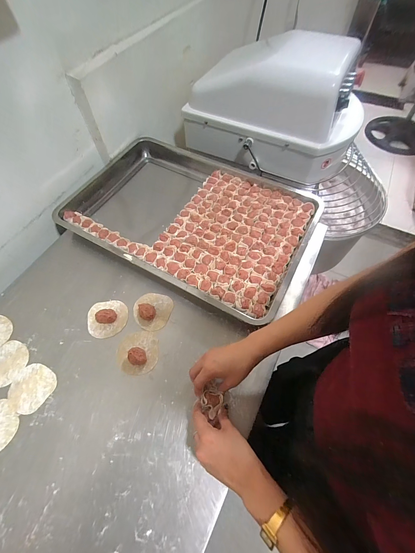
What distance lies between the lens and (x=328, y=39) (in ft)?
2.274

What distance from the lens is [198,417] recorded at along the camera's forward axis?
0.387 metres

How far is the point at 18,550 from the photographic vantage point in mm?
357

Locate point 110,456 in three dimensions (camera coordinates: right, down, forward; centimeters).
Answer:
(-16.1, 29.8, 40.6)

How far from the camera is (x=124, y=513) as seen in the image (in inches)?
14.66

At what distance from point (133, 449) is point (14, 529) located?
19.2 centimetres

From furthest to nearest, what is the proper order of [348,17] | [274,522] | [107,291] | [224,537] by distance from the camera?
[348,17] → [224,537] → [107,291] → [274,522]

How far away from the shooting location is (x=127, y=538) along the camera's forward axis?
35.9 centimetres

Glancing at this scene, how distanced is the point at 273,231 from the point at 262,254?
0.250 feet

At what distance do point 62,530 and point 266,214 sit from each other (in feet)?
2.285

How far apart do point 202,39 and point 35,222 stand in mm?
763

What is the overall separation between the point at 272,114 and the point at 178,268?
0.636 m

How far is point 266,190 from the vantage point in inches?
25.80

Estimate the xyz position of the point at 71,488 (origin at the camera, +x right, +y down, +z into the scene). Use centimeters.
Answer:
(-21.4, 33.5, 38.7)

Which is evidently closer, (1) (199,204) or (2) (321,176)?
(1) (199,204)

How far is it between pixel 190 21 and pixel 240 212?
1.841ft

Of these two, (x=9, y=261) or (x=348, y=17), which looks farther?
(x=348, y=17)

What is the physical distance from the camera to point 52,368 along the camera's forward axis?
476 millimetres

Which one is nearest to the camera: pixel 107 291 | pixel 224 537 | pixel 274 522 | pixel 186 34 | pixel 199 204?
pixel 274 522

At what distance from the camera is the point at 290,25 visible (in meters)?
1.184

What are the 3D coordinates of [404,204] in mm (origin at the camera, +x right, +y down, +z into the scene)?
(1250, -461, 1561)

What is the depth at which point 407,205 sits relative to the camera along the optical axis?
1.564 m

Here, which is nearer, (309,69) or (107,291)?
(107,291)
